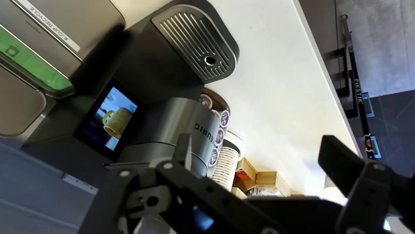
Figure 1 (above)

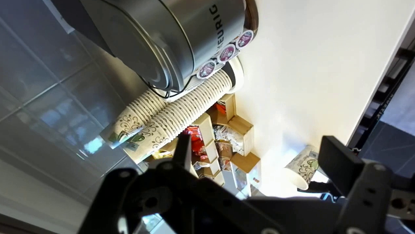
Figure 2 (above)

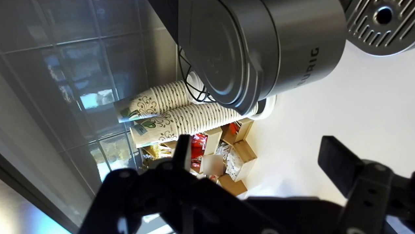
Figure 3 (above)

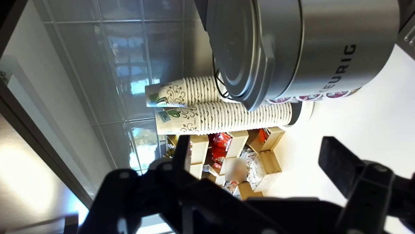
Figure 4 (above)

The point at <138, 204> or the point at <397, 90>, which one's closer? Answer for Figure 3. The point at <138, 204> is closer to the camera.
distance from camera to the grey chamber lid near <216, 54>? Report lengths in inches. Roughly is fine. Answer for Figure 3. I'd say 10 inches.
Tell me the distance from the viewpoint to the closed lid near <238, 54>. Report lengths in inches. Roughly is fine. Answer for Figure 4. Maybe 8 inches.
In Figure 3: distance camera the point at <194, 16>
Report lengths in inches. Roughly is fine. It's 11 inches away.
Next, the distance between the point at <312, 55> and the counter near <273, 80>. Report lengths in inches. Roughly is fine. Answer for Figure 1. About 4 inches apart.
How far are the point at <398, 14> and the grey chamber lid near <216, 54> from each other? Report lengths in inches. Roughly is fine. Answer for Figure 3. The distance is about 11 inches.
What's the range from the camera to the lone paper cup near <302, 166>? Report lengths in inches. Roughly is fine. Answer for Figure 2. The lone paper cup near <302, 166> sits about 27 inches away.
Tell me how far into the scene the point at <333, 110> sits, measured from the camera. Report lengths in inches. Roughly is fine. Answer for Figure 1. About 25 inches.
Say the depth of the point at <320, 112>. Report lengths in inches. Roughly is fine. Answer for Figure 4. 24 inches from the camera.
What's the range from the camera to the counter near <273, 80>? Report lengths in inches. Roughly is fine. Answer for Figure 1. I'd estimate 24 inches.
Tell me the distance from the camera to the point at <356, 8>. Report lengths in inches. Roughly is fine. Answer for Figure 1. 46 inches or so.
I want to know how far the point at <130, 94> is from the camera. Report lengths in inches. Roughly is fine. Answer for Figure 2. Around 33 inches.
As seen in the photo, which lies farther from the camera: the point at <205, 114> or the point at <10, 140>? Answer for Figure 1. The point at <10, 140> is further away.
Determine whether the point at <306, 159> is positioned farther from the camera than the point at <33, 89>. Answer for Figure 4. yes
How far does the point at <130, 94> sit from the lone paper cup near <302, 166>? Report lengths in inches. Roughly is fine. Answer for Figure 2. 24 inches or so.
